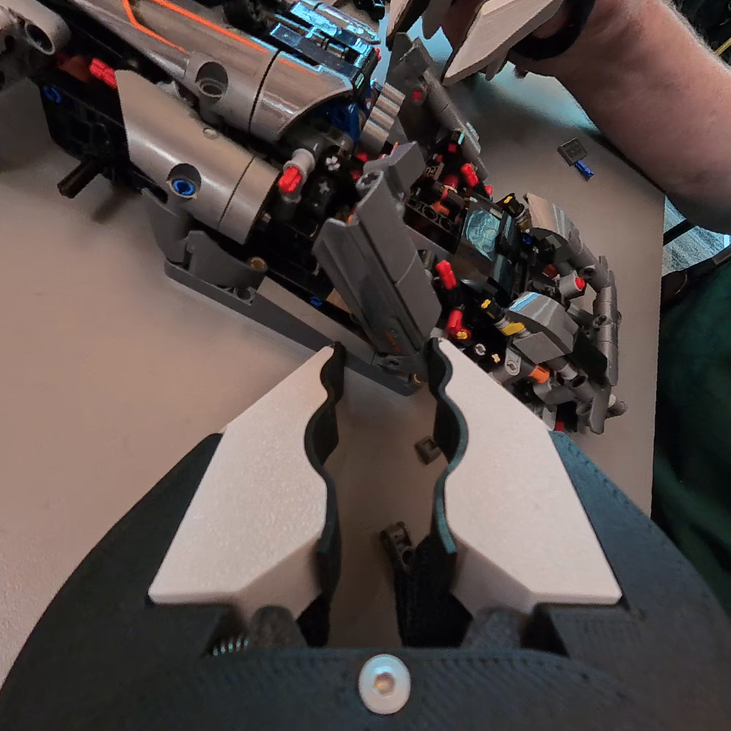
point <519, 385> distance from viewpoint (cm) ... 20.2
point <203, 539> depth from viewpoint (cm) ... 7.0
point <512, 386> depth value (cm) ... 20.1
depth offset point <467, 245> relative to point <412, 617> (cm) ... 3.2
point <452, 225> vs point <158, 584> nearer ... point <158, 584>
